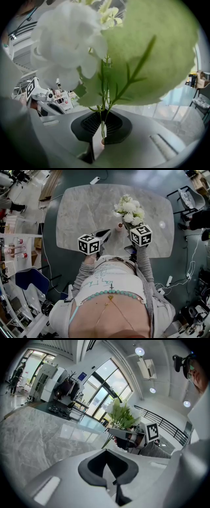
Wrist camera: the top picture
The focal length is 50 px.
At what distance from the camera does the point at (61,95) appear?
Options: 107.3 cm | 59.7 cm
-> 107.3 cm
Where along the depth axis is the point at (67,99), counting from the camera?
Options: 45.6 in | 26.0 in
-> 45.6 in
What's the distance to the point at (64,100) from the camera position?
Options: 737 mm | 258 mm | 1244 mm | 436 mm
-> 1244 mm
